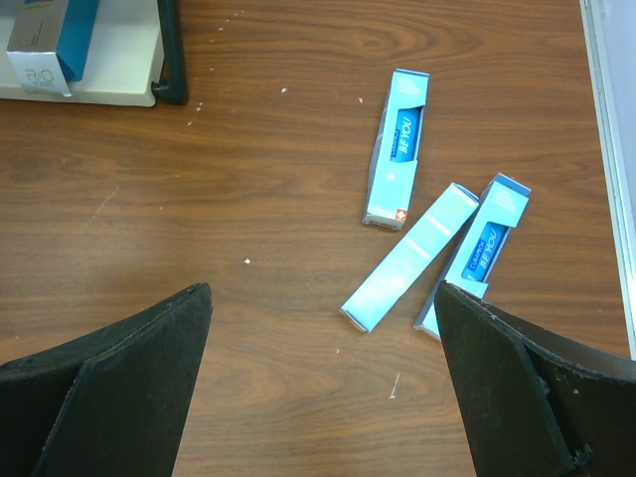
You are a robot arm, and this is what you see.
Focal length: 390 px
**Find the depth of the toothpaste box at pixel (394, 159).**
0.379 m.

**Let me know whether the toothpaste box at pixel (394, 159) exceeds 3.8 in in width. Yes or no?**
No.

